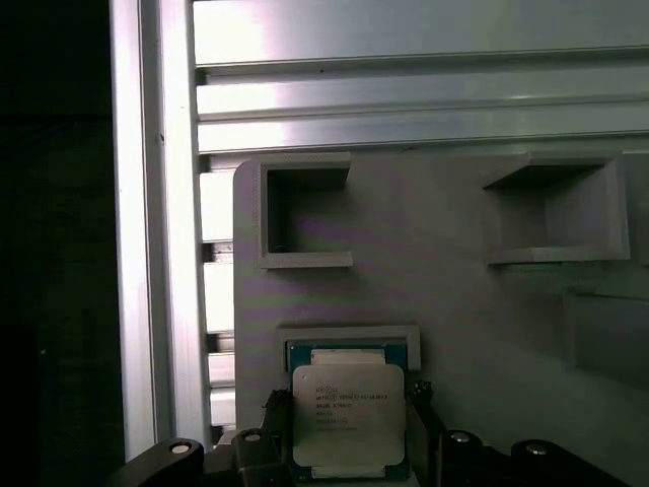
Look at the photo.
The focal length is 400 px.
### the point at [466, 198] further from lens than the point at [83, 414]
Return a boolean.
false

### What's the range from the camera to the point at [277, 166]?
13.5 cm

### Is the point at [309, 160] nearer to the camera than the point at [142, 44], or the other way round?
the point at [309, 160]

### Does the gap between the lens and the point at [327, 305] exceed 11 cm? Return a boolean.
true

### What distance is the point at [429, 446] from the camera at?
11.3 cm

